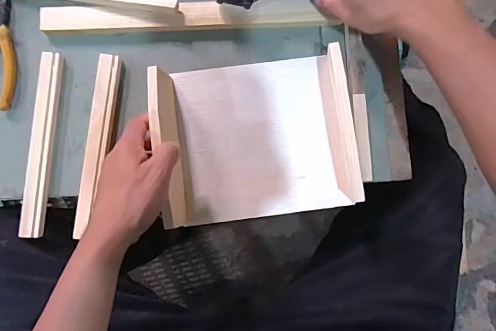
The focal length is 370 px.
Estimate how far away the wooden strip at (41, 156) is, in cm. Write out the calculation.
Edges: (53, 52), (30, 238)
Physical size ≈ 23.3 cm
Size in pixels = √((53 - 30)² + (238 - 52)²) = 187 px
Distance = focal length · physical size / size in pixels = 370 · 23.3 / 187 = 46.1 cm
